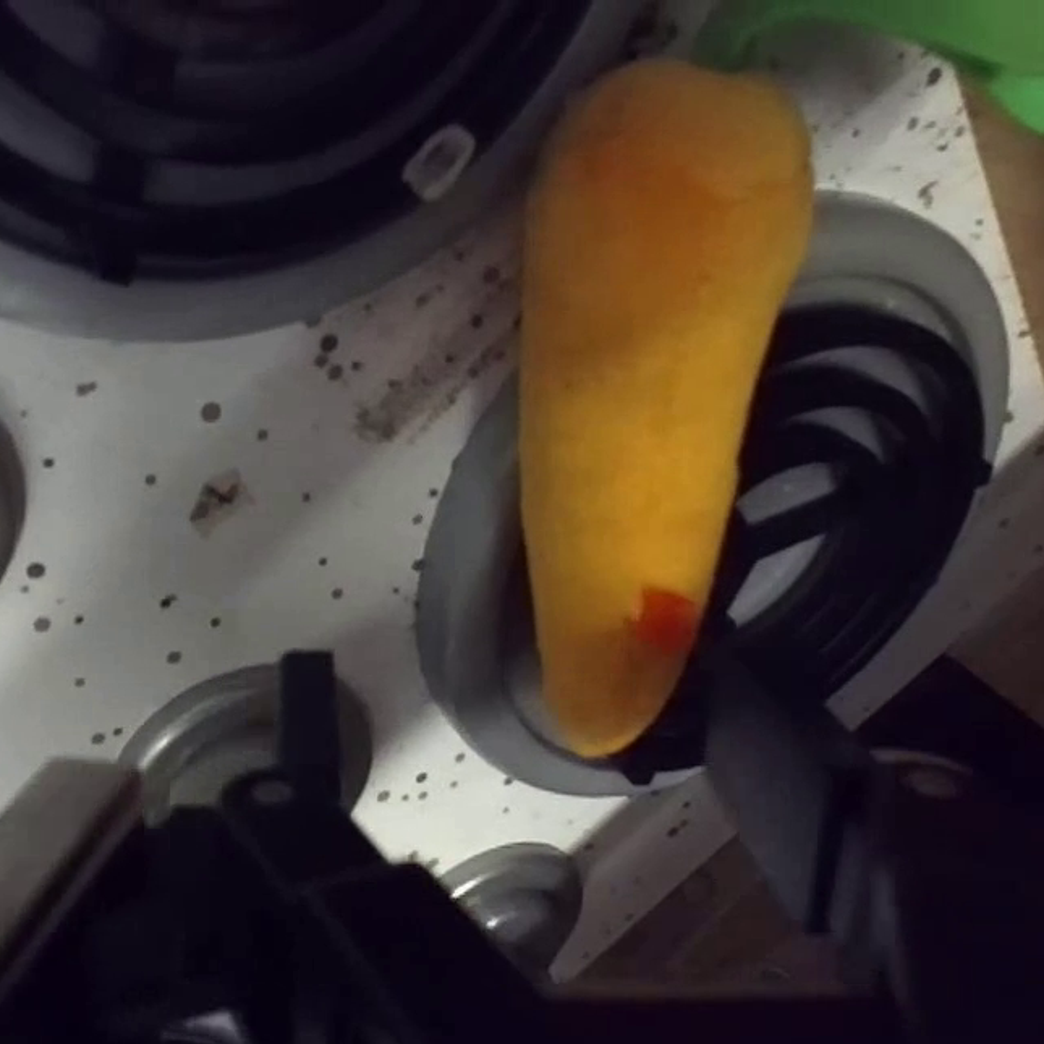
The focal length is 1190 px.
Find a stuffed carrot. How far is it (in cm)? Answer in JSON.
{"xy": [659, 390], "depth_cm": 16.4}
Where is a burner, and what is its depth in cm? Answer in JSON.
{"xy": [870, 444], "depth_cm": 23.2}
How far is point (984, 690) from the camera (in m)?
0.32
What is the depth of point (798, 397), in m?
0.21
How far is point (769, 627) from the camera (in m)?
0.25
